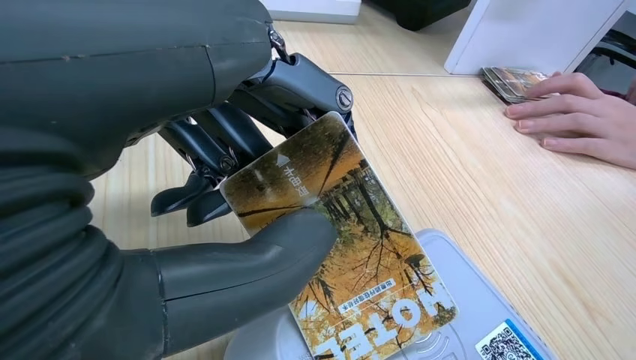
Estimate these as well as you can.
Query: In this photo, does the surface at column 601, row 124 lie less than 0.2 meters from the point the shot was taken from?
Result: No
